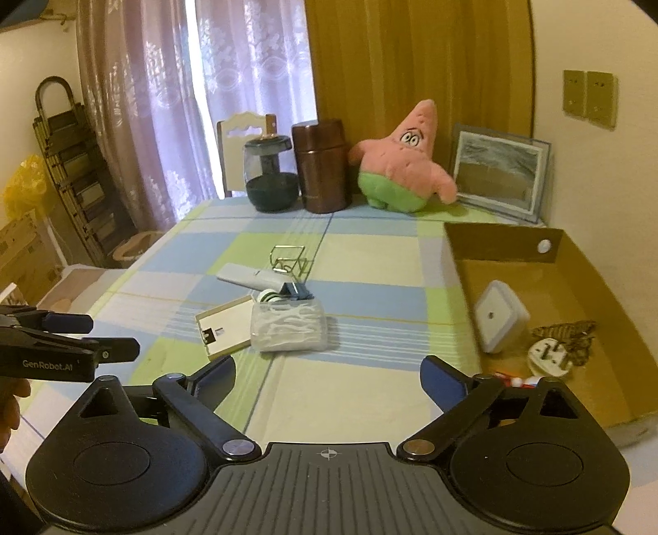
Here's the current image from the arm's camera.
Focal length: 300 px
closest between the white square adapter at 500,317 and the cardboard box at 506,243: The white square adapter.
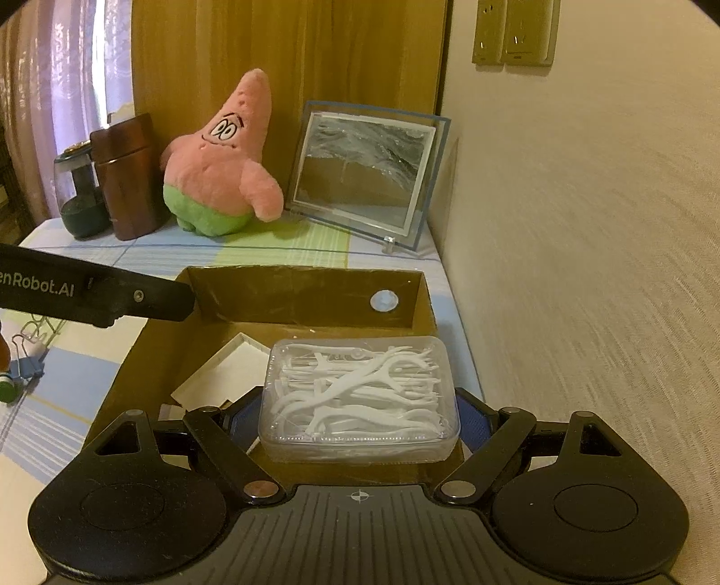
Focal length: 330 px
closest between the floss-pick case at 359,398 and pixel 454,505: Pixel 454,505.
